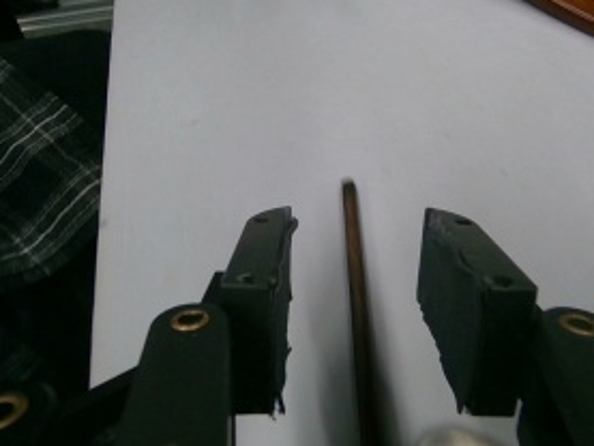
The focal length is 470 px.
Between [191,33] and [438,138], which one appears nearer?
[438,138]

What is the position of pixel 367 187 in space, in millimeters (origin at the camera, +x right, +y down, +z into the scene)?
(23, -11, 148)

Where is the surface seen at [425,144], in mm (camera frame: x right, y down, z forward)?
(43, -26, 154)

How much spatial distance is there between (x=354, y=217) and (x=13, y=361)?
165 millimetres

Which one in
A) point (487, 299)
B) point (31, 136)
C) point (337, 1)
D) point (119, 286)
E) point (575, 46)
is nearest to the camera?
point (487, 299)

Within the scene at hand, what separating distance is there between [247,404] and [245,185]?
0.090 m

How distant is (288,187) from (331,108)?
35 mm

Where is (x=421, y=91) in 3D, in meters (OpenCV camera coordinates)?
(0.045, -0.047, 0.164)

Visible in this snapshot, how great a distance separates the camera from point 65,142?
245 millimetres

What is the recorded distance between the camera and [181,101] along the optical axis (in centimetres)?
17.1

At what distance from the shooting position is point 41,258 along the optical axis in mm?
232

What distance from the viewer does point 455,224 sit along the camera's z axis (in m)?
0.087

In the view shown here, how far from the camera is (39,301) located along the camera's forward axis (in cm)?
22.7

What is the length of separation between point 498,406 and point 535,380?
0.033ft

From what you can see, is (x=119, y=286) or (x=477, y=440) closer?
(x=477, y=440)

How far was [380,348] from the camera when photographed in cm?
12.6

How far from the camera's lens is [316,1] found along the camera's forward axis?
0.622 feet

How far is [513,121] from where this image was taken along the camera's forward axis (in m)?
0.155

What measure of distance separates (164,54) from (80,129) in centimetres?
9.2

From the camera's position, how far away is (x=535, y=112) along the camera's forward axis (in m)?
0.156

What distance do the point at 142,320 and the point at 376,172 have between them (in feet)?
0.276

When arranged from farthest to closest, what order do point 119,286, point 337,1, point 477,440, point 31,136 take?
point 31,136 > point 337,1 > point 119,286 > point 477,440
